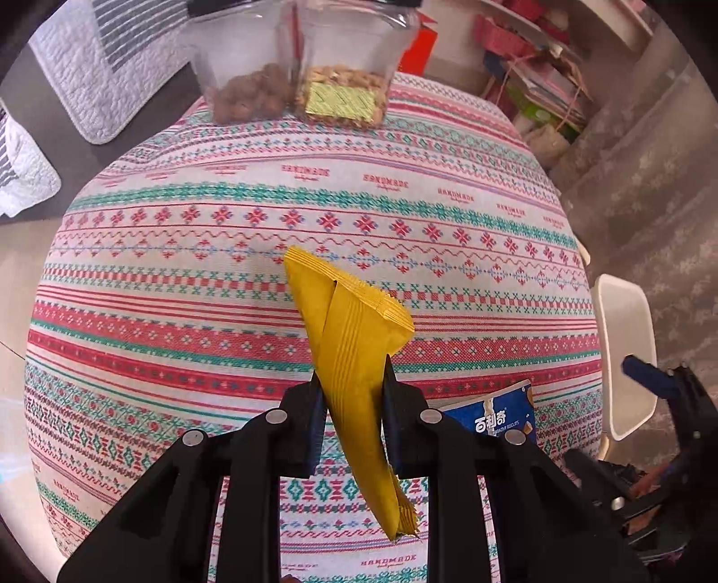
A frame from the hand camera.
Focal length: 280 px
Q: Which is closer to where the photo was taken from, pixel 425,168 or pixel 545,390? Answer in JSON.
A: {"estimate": "pixel 545,390"}
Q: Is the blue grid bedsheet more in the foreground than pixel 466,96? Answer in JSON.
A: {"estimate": null}
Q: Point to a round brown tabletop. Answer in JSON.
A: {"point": null}
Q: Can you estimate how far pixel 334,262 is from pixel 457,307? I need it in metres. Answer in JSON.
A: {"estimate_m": 0.098}
